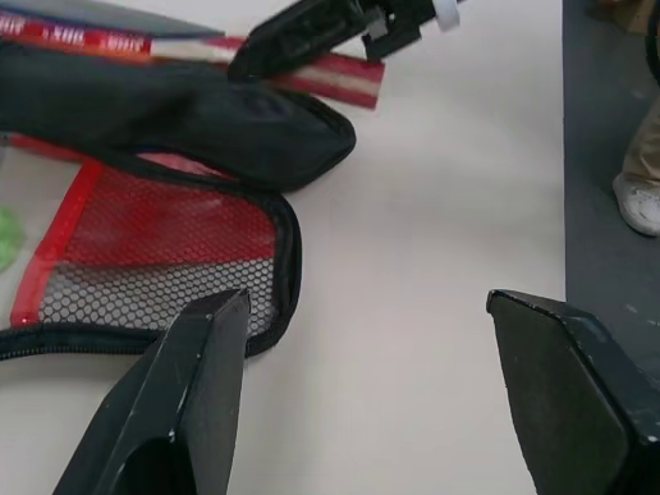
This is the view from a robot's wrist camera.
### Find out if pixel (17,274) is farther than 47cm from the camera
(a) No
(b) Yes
a

